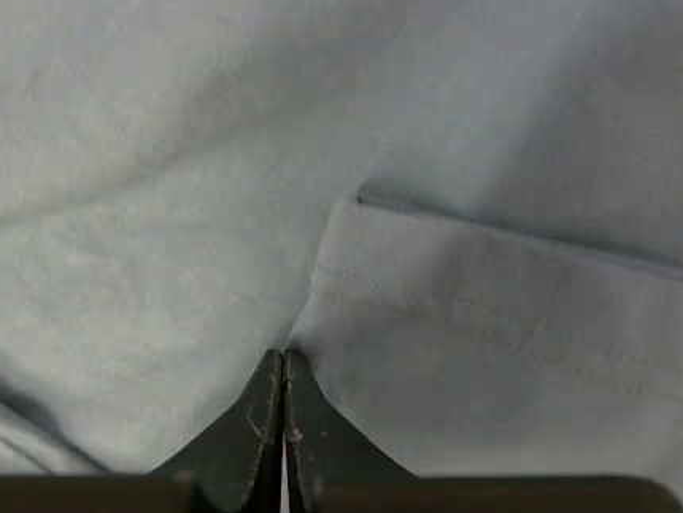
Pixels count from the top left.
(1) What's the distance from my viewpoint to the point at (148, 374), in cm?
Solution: 16.0 cm
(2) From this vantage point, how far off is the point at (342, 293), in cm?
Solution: 14.0 cm
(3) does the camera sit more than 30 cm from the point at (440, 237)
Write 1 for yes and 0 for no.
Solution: 0
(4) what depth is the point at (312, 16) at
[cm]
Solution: 12.9 cm
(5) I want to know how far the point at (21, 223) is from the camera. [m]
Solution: 0.153 m
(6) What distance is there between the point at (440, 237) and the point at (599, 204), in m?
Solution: 0.032 m
